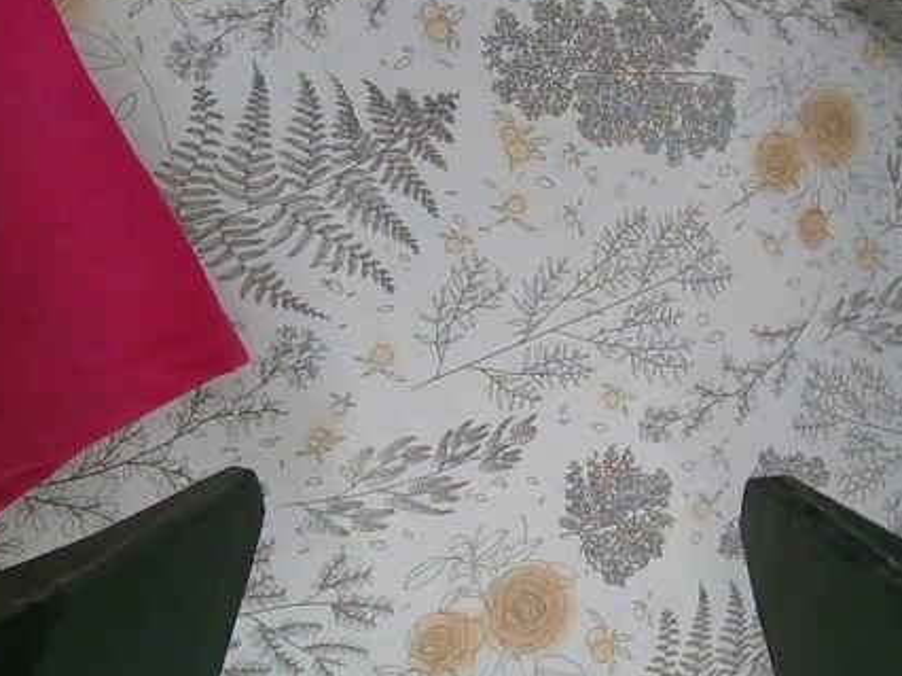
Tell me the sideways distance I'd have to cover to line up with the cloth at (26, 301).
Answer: Left by 15.6cm
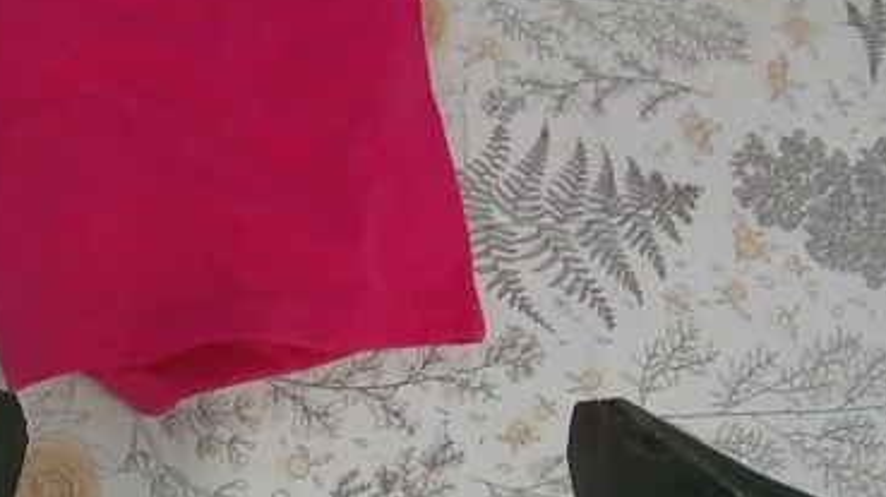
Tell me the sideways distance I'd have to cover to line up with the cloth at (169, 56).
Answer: Left by 5.7cm
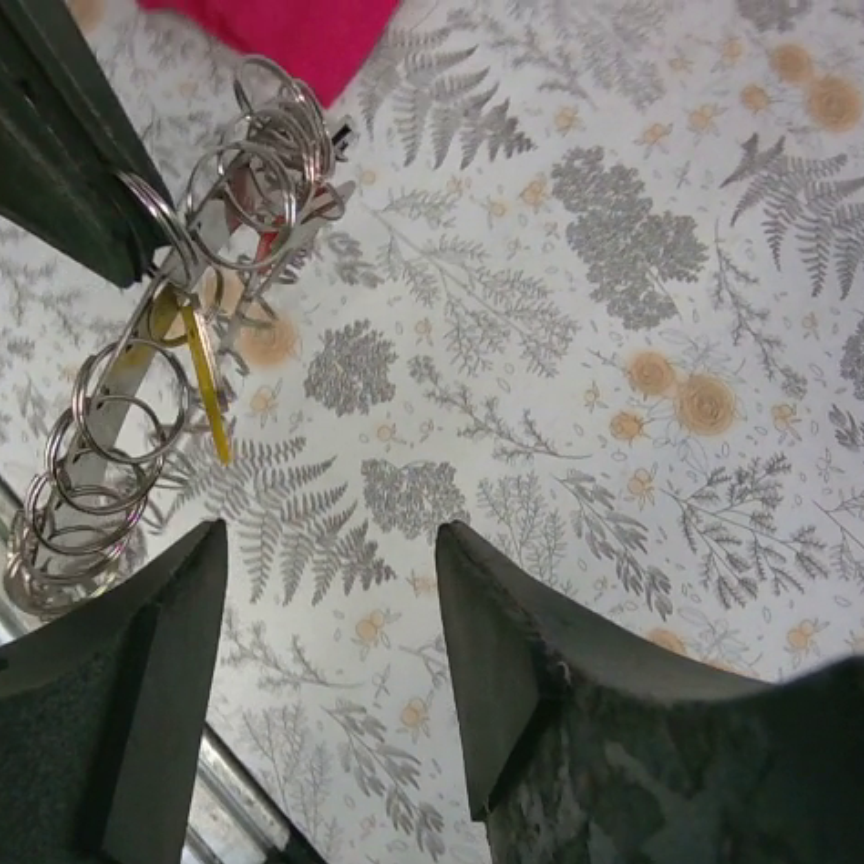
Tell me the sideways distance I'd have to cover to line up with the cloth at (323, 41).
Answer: Left by 0.9cm
